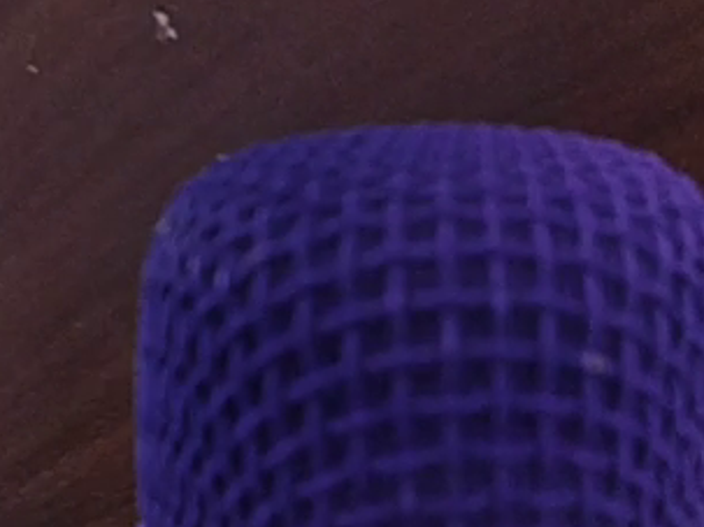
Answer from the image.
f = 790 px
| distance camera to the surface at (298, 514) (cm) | 5.3 |
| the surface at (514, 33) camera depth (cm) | 13.7 |
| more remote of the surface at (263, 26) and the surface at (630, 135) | surface at (263, 26) |
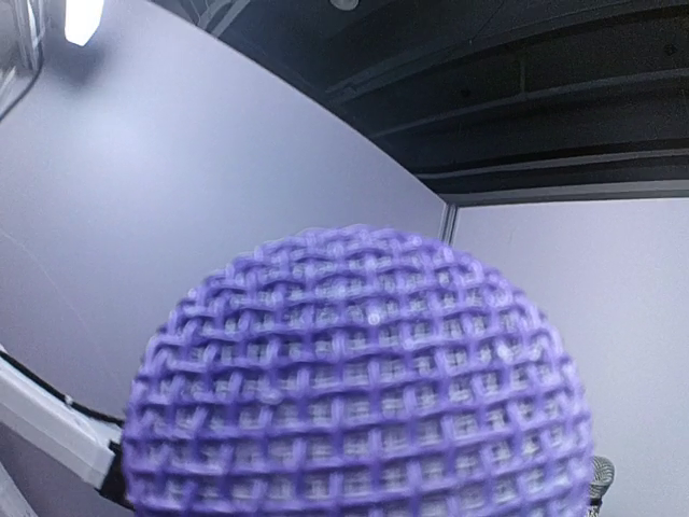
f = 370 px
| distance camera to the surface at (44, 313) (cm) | 39.9 |
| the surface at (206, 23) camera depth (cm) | 191.7 |
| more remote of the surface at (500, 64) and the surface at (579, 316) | surface at (500, 64) |
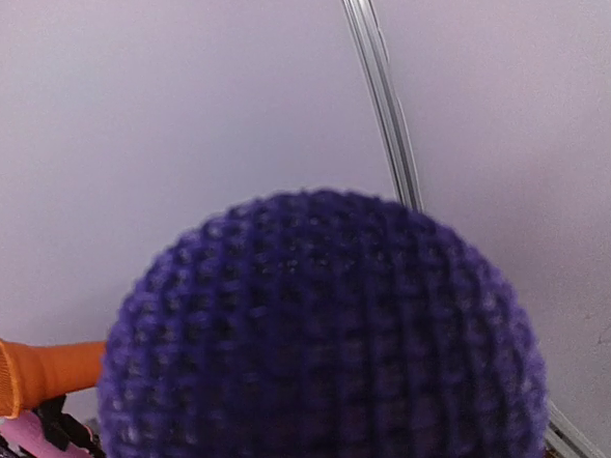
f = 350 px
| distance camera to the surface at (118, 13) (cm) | 37.6 |
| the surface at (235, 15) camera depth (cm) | 42.1 |
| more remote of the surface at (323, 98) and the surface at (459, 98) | surface at (323, 98) |
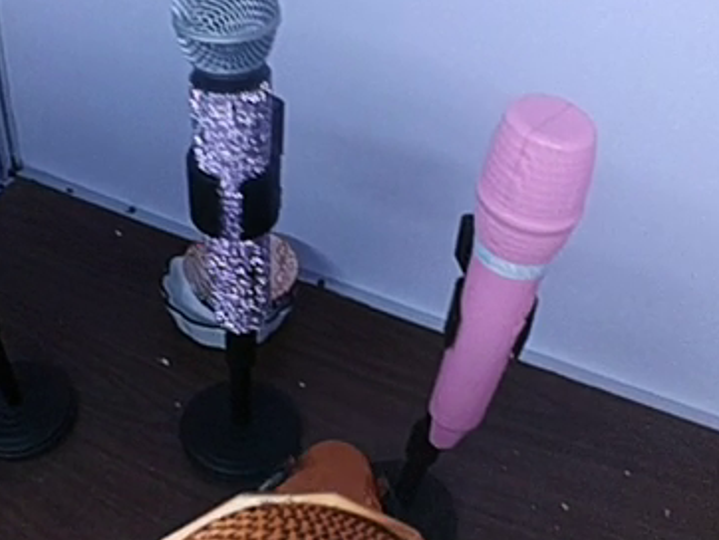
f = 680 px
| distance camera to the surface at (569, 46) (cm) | 54.3 |
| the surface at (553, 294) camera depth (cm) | 69.8 |
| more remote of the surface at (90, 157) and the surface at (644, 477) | surface at (90, 157) |
